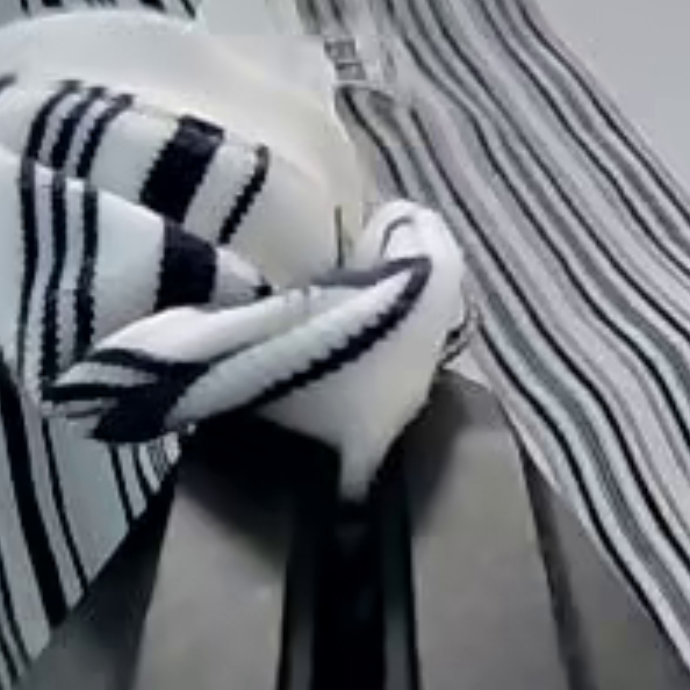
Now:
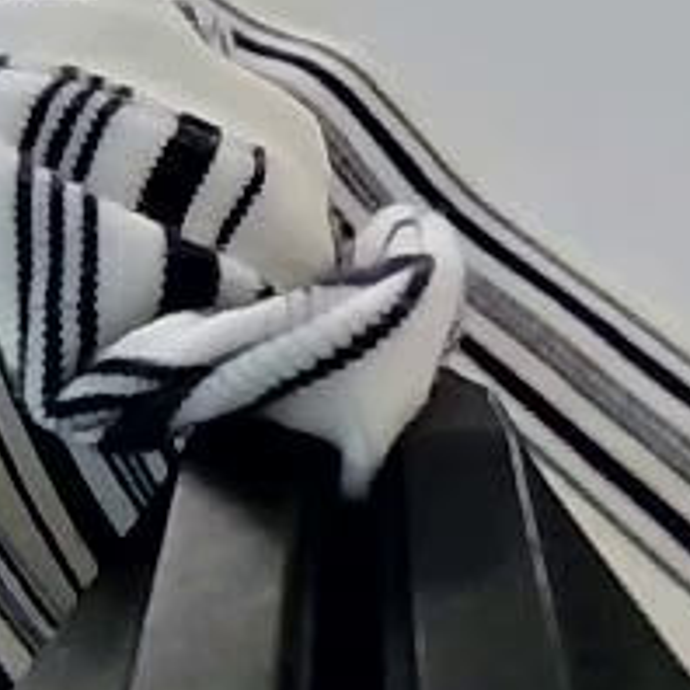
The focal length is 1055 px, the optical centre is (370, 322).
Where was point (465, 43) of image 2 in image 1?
out of view
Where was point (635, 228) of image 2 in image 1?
out of view
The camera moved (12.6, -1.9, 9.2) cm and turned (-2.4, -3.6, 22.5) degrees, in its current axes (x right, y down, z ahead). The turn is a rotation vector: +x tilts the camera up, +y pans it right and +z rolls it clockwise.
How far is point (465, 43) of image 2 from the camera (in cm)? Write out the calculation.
In image 1: out of view, so can't triangulate
Depth by eye ≈ 22.3 cm
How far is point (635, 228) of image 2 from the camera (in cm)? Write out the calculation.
In image 1: out of view, so can't triangulate
Depth by eye ≈ 18.3 cm
